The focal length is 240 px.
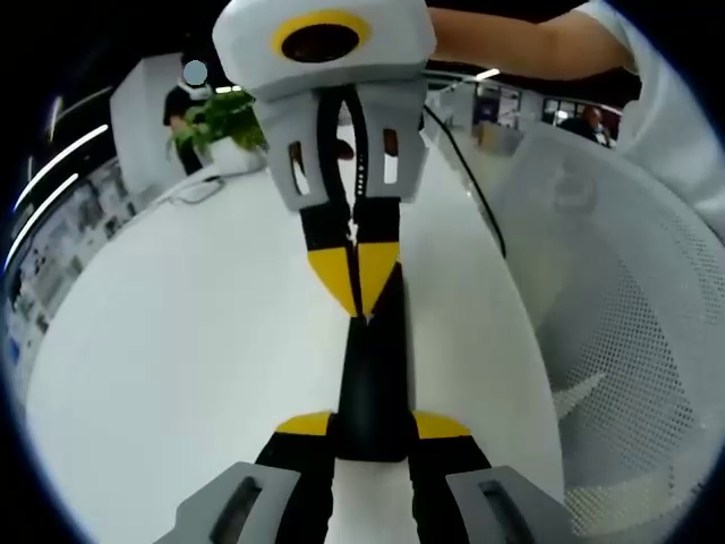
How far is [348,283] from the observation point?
13.7 centimetres

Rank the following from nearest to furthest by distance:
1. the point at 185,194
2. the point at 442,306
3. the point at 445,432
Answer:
the point at 445,432 < the point at 442,306 < the point at 185,194

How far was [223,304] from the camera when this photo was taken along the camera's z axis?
7.62 inches

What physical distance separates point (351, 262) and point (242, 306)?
12.3 cm

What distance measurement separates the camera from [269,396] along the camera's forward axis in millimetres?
134

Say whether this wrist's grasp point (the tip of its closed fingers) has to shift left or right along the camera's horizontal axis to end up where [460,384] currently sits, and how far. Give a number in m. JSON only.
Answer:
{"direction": "right", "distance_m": 0.056}

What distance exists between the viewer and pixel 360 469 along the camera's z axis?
10.4 centimetres

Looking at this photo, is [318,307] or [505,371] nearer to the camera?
[505,371]

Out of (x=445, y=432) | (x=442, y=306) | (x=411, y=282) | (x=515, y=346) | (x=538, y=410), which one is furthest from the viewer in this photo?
(x=411, y=282)

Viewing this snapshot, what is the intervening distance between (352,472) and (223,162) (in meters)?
0.780

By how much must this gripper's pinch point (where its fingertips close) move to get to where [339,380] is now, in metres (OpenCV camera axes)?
(-0.020, 0.004, 0.019)

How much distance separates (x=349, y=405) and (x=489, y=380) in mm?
90

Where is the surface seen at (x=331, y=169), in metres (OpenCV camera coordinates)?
(-0.023, -0.065, 0.113)

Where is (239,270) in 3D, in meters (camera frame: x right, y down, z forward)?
(-0.146, -0.025, 0.229)

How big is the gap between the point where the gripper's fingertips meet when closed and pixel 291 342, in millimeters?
72

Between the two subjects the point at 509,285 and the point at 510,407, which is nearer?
the point at 510,407

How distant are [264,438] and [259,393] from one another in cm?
3.1

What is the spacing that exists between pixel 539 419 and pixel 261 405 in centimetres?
17.8

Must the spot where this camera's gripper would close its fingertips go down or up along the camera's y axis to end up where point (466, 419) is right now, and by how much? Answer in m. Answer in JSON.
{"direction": "down", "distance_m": 0.023}

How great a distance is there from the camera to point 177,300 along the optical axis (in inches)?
7.87

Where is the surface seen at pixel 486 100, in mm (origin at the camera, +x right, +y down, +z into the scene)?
(1341, -2334, 1962)

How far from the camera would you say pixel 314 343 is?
0.535 feet

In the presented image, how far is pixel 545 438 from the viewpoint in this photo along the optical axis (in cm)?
10.1

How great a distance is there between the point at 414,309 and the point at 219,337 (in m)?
0.162

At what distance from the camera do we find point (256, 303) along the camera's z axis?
0.193 m

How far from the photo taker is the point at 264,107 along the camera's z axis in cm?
8.1

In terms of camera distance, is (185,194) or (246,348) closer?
(246,348)
